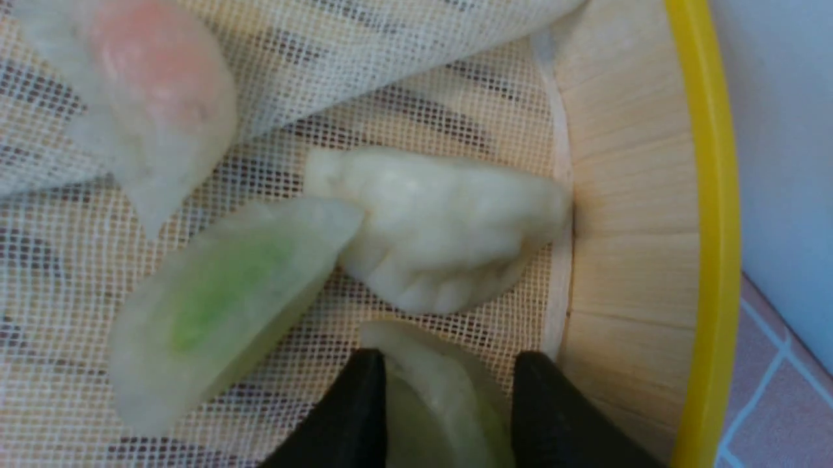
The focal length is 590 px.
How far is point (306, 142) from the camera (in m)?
0.118
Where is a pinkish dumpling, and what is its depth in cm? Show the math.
Pixel: (131, 49)
Edges: (68, 126), (223, 57)
Apparent span = sqrt((223 - 68)^2 + (126 - 57)^2) = 170 px
Physical span: about 2.8 cm
Depth = focal length * physical span / apparent span = 590 * 2.8 / 170 = 9.7 cm
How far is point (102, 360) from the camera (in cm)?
10.4
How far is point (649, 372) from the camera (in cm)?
11.2
